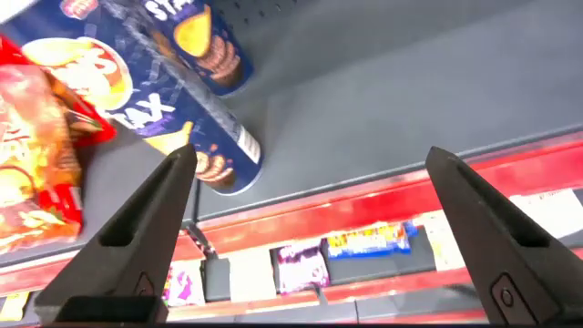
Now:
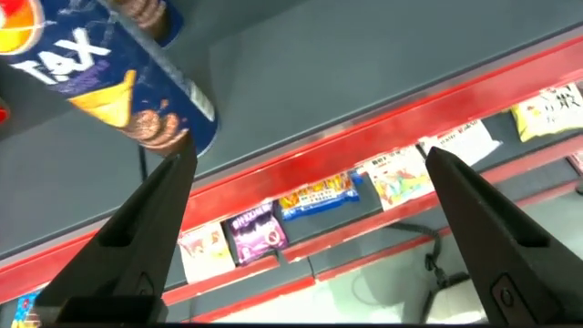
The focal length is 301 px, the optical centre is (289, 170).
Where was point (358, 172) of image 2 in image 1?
[414, 224]
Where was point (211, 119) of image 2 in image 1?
[256, 161]
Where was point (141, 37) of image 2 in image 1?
[201, 97]
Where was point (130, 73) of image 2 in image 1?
[188, 124]
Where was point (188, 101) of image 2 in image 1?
[235, 145]
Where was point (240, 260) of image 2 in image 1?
[282, 289]
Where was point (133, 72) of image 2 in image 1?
[190, 123]
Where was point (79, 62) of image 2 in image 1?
[151, 116]
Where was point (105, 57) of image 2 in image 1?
[170, 113]
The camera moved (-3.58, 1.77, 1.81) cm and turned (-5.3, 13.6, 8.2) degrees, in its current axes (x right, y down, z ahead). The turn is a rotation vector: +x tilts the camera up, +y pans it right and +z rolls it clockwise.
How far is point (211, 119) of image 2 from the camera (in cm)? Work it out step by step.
In image 1: (256, 161)
Lens distortion: small
Without the rotation = (256, 161) rotated by (5.3, -13.6, -8.2) degrees = (177, 142)
Parallax in x = 177 - 211 = -34 px
Pixels from centre = 177 - 289 = -112 px
Depth = (focal length · move right - pixels from centre · move ahead) / parallax = (301 · (-3.58) - (-112) · 1.81) / (-34) = (-1077.58 - (-202.72)) / (-34) = -874.86 / (-34) = 25.7 cm
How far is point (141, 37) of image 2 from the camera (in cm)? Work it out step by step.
In image 1: (201, 97)
Lens distortion: small
Without the rotation = (201, 97) rotated by (5.3, -13.6, -8.2) degrees = (99, 78)
Parallax in x = 99 - 141 = -42 px
Pixels from centre = 99 - 289 = -190 px
Depth = (focal length · move right - pixels from centre · move ahead) / parallax = (301 · (-3.58) - (-190) · 1.81) / (-42) = (-1077.58 - (-343.9)) / (-42) = -733.68 / (-42) = 17.5 cm
